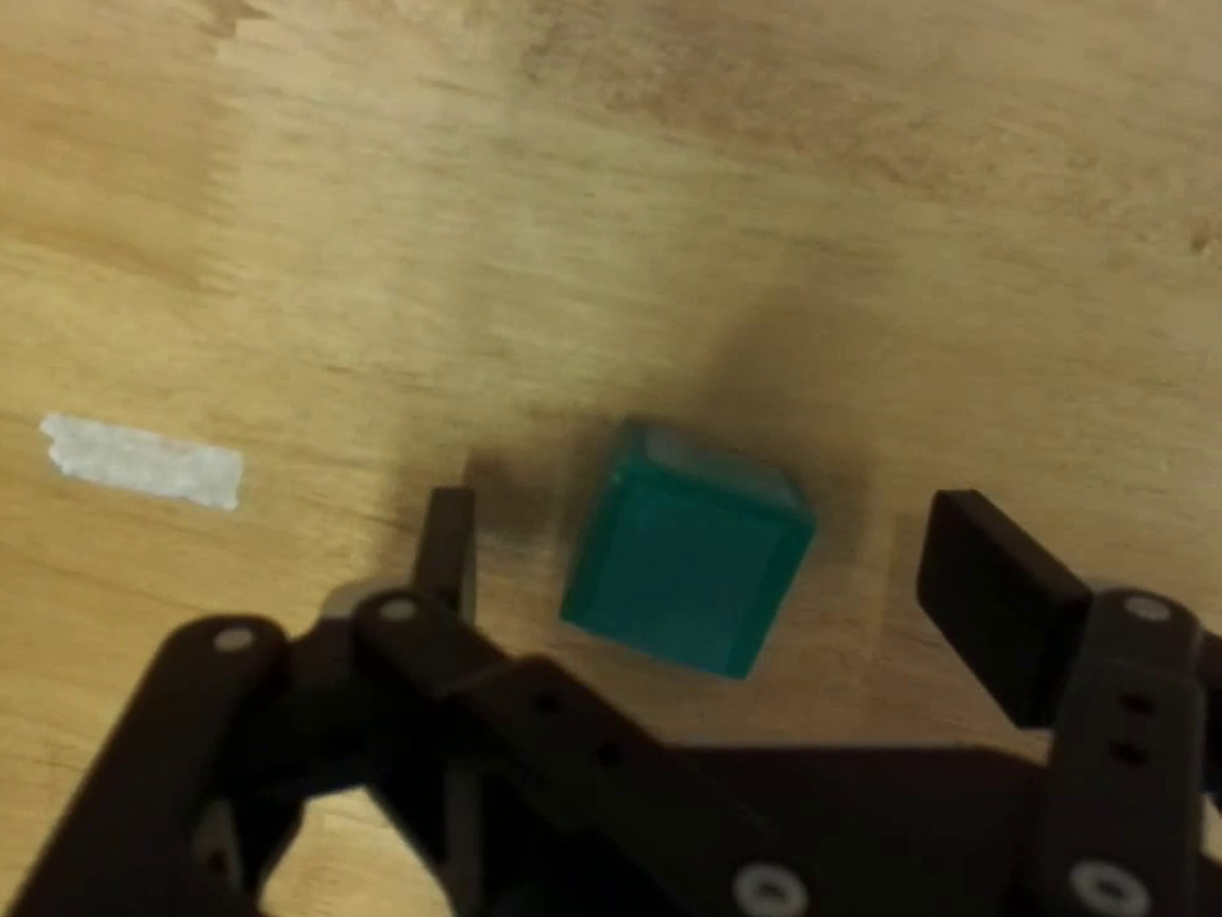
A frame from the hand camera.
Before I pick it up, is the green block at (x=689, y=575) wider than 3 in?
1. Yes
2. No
2

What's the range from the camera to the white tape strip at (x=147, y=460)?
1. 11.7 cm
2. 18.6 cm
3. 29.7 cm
2

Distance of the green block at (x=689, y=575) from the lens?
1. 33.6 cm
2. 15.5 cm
2

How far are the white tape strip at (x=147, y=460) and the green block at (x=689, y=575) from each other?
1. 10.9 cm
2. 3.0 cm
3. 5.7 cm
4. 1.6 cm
1

